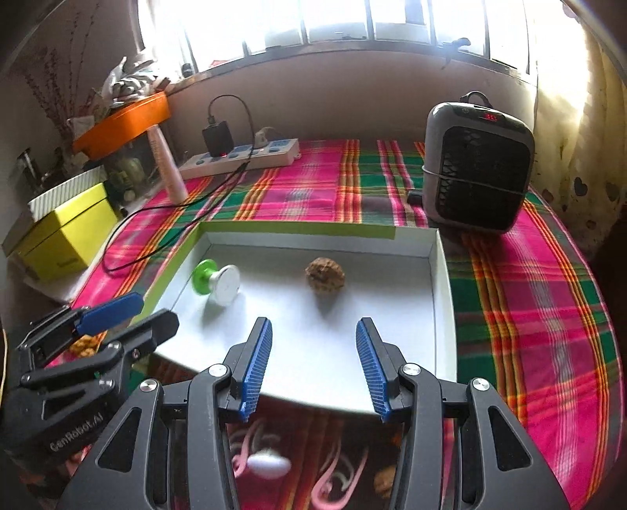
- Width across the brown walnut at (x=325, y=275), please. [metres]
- I'd put it at 0.028 metres.
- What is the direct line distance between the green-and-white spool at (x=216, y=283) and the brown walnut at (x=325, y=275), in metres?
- It's about 0.088 metres.
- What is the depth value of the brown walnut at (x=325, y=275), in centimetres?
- The brown walnut at (x=325, y=275) sits about 18.0 centimetres away.
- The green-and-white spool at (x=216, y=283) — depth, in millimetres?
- Around 183 millimetres.
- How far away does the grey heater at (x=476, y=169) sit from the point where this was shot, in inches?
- 6.6 inches.
